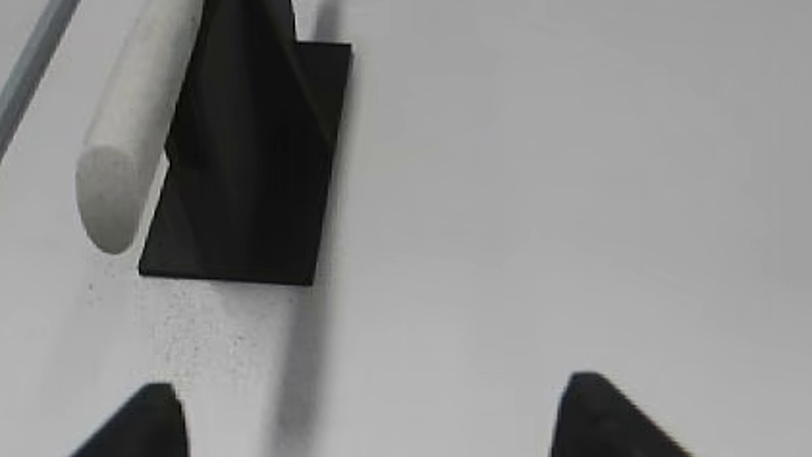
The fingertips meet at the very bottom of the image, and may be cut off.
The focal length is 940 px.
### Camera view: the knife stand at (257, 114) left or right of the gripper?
Left

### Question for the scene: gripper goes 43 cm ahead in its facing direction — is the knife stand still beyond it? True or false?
False

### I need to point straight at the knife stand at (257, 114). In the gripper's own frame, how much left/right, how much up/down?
Left: 4.5 cm and down: 4.0 cm

